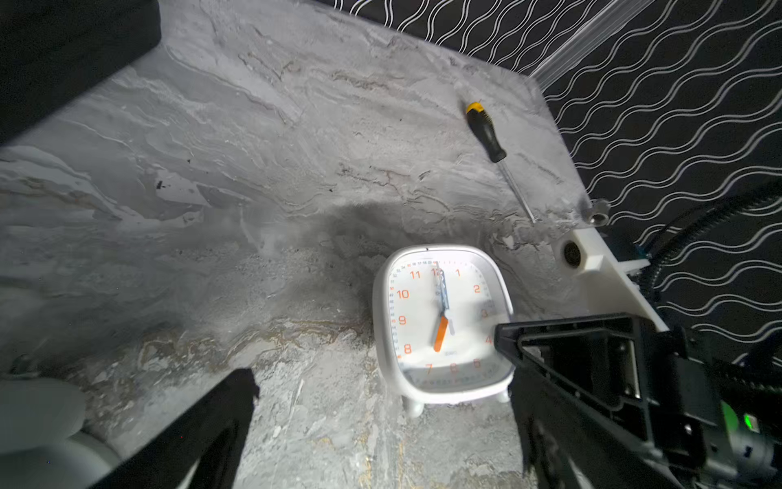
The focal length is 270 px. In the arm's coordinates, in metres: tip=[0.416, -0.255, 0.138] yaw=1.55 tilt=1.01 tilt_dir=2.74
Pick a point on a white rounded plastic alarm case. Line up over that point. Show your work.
White rounded plastic alarm case: at (441, 299)
Going straight down, the gripper lands at: (297, 377)
Gap right in the picture: about 0.081 m
Gap up in the picture: about 0.048 m
Picture right, in the arm's axes = (cos(yaw), sin(yaw)) = (cos(1.55), sin(1.55)) = (0.021, 1.000)
Picture up, in the arm's axes = (-sin(yaw), cos(yaw)) = (-1.000, 0.021)
Move = gap right * picture right + gap up * picture up = 0.081 * (0.021, 1.000) + 0.048 * (-1.000, 0.021) = (-0.046, 0.082) m
New position = tip + move = (0.416, -0.255) + (-0.046, 0.082) = (0.370, -0.173) m
Distance to move = sqrt((-0.046)^2 + 0.082^2) = 0.094 m
Lined up before moving (within 0.02 m)? 0.094 >= 0.02, so no
